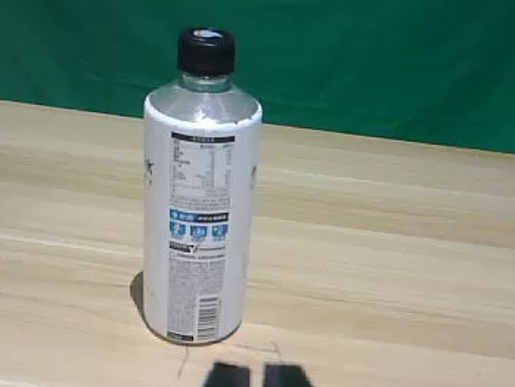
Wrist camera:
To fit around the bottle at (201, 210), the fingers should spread 6 centimetres.
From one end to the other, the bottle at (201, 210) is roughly 19 centimetres.
